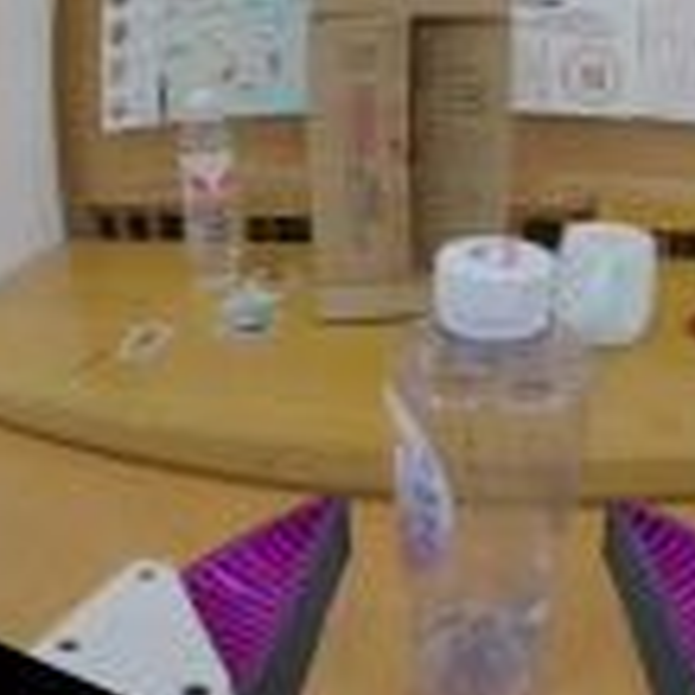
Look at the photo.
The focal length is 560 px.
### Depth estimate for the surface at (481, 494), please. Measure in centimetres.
That's 15.1 centimetres.

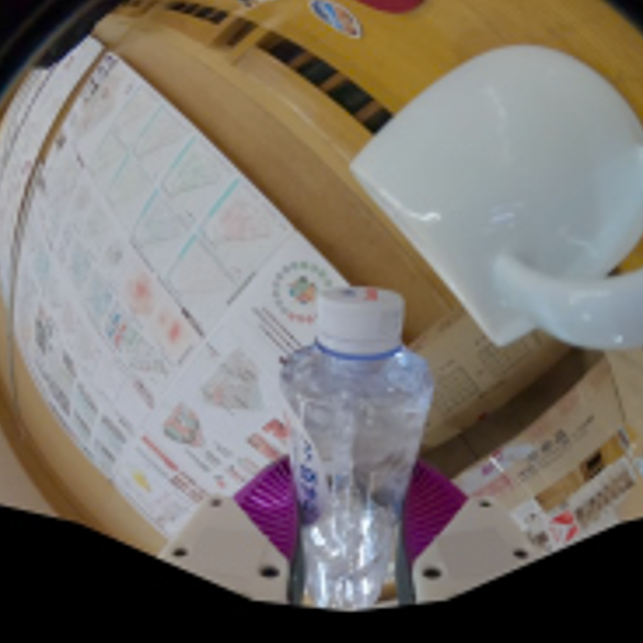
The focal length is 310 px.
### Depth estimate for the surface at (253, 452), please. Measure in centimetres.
That's 56.1 centimetres.

